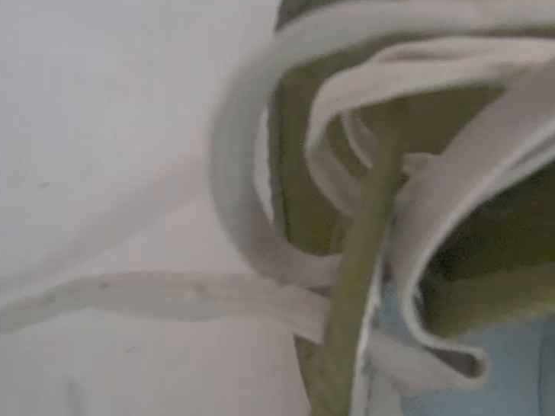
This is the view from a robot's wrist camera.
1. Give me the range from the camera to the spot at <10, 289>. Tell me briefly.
Seen from the camera, the spot at <10, 289> lies at a depth of 14.6 centimeters.
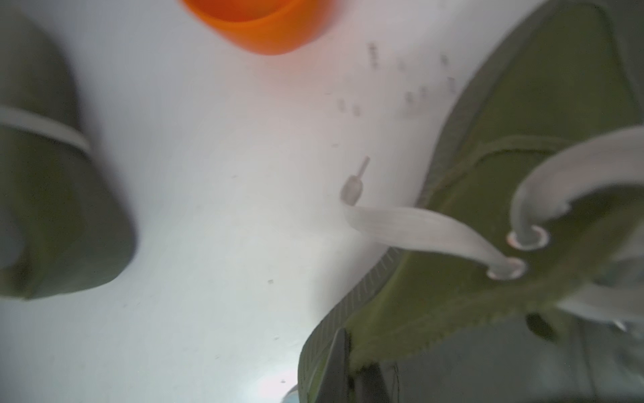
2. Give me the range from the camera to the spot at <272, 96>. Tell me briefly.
Seen from the camera, the spot at <272, 96> lies at a depth of 18.8 centimeters.
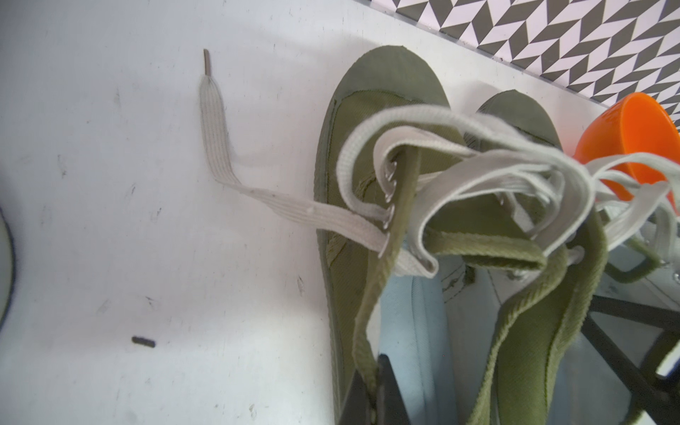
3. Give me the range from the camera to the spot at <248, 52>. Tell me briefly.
Seen from the camera, the spot at <248, 52> lies at a depth of 17.0 centimeters.
